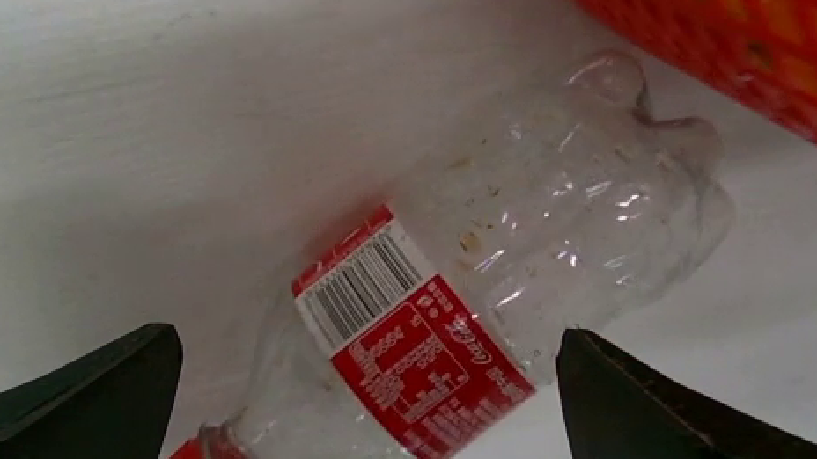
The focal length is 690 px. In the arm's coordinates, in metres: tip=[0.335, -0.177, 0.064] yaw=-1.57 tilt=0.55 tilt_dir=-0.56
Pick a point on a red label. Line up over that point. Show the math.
Red label: pixel (405, 342)
Where the gripper would land: (365, 342)
Offset right in the image ≈ 0.008 m
Offset up in the image ≈ 0.002 m
Image right, in the arm's axes = (cos(yaw), sin(yaw)) = (cos(-1.57), sin(-1.57)) = (0.001, -1.000)
Image up, in the arm's axes = (-sin(yaw), cos(yaw)) = (1.000, 0.001)
Move = offset right × image right + offset up × image up = 0.008 × (0.001, -1.000) + 0.002 × (1.000, 0.001) = (0.002, -0.008) m
New position = tip + move = (0.335, -0.177) + (0.002, -0.008) = (0.337, -0.185) m
Length of the move = √(0.002² + (-0.008)²) = 0.008 m
Already lined up (within 0.02 m)? 0.008 < 0.02, so yes
